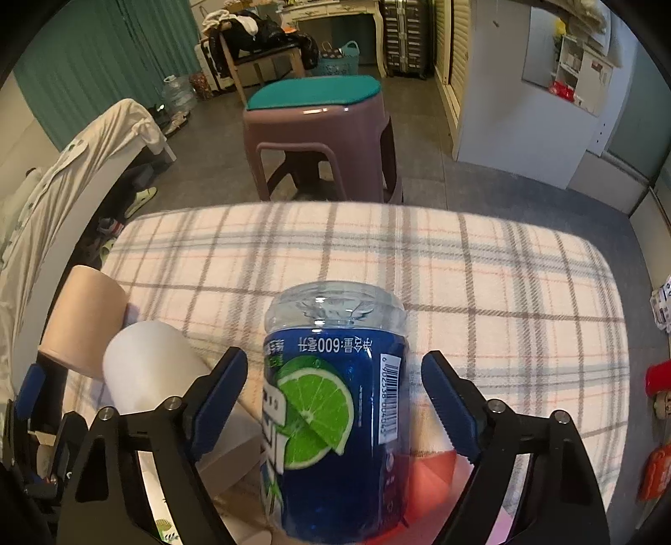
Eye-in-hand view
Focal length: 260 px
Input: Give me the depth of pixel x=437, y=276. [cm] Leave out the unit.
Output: 17
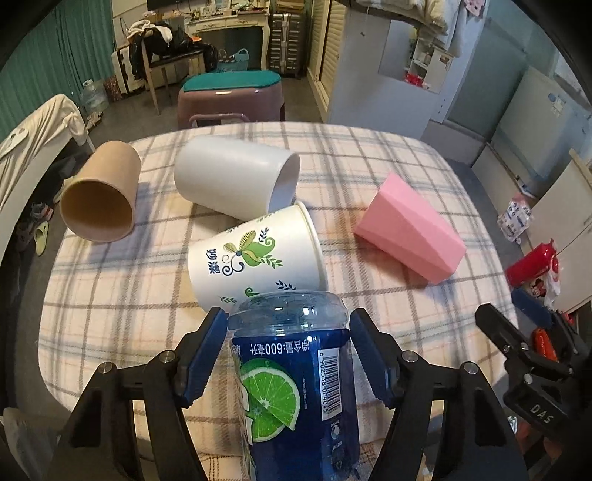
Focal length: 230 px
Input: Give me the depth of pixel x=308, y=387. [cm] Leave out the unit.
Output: 8
